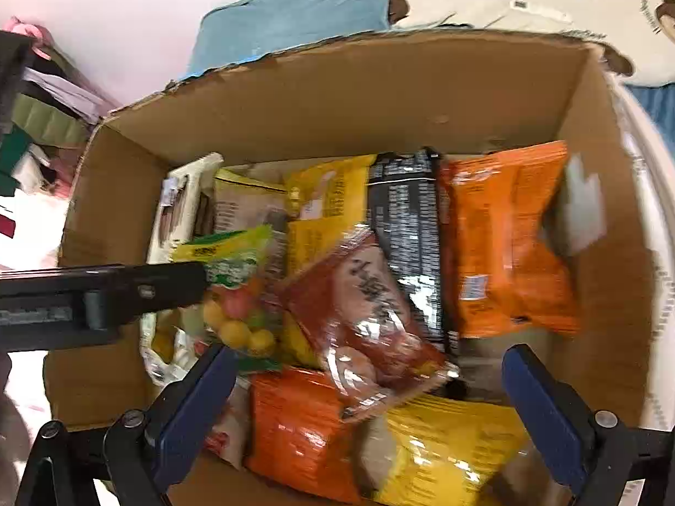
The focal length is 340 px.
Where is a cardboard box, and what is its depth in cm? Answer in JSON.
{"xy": [450, 90], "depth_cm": 17.6}
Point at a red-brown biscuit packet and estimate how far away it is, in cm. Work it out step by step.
Location: (347, 303)
Opposite edges: (317, 260), (405, 400)
Size in pixels = √((405 − 317)² + (400 − 260)²) = 165 px
Real size ≈ 9.9 cm
Depth = focal length × real size ÷ size in pixels = 340 × 9.9 ÷ 165 = 20.4 cm
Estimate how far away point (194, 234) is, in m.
0.24
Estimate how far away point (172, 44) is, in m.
1.09
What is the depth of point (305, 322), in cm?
20.4
